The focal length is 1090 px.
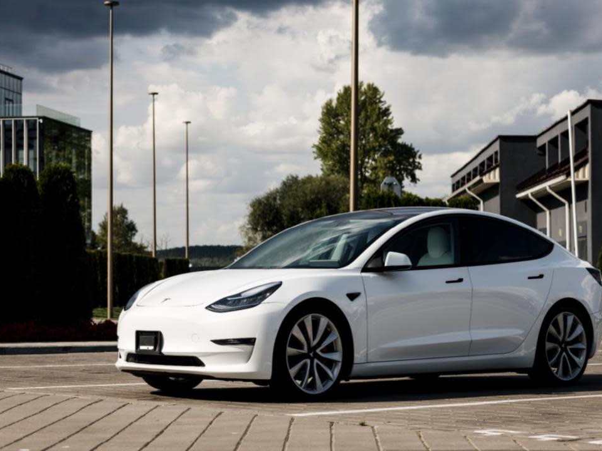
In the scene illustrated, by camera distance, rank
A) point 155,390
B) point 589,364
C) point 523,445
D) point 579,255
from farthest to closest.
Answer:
1. point 579,255
2. point 589,364
3. point 155,390
4. point 523,445

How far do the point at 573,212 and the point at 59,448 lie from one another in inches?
1311

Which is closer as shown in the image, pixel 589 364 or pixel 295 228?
pixel 295 228

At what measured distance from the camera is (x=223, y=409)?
809cm

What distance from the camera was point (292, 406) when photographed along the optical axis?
8320mm

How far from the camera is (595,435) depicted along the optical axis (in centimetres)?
680

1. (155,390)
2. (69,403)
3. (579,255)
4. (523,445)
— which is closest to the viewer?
(523,445)

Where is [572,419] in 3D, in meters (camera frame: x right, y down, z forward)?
(1.93, 1.38, 7.73)

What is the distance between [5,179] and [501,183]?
1507 inches

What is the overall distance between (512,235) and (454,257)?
2.96 ft

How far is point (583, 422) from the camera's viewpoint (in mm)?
7583

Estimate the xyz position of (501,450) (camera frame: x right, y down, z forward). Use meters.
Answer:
(1.12, 1.25, 6.06)

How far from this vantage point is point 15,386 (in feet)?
33.4

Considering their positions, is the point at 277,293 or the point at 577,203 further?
the point at 577,203

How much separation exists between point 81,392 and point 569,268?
4.80m

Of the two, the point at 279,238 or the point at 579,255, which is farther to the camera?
the point at 579,255

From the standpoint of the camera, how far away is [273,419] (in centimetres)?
731

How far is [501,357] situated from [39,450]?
5130 mm

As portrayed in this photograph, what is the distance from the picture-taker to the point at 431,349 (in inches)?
374

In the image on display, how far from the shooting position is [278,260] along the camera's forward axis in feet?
31.9

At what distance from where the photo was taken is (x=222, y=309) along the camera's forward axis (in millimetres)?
8517

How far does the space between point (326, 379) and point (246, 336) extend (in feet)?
2.77

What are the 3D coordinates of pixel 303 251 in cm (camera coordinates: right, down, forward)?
(3, 23, 971)
